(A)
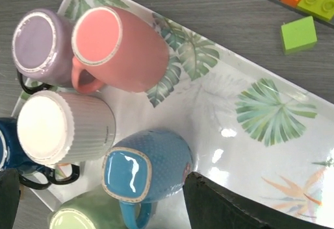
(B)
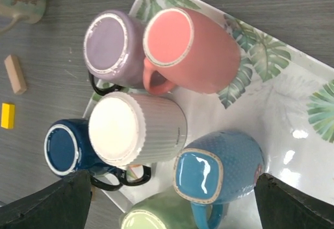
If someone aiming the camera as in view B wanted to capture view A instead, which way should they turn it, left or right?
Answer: right
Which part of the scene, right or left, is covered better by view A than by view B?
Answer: right
